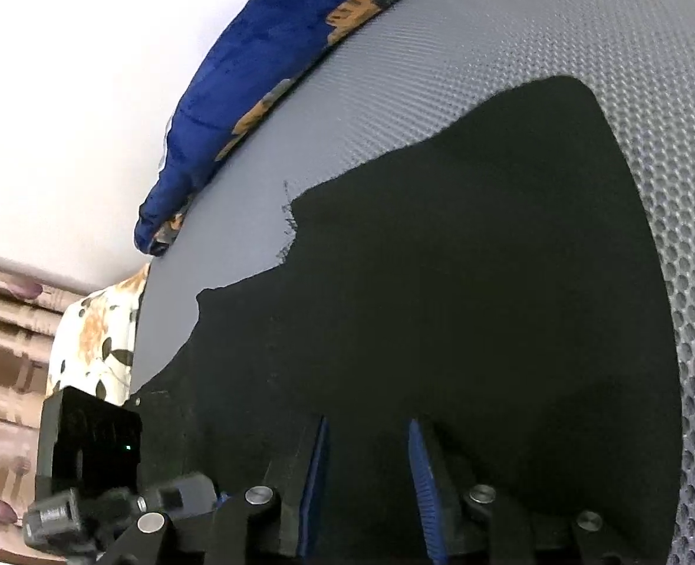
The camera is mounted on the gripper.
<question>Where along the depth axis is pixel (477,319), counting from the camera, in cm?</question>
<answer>12.8 cm.</answer>
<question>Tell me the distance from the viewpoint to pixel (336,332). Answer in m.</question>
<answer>0.179 m.</answer>
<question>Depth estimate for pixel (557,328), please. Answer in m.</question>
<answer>0.105 m.</answer>
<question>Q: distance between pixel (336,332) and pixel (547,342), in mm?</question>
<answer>103 mm.</answer>
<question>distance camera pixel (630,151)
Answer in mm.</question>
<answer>100 mm.</answer>
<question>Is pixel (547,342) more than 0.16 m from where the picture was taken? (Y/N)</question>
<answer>N.</answer>
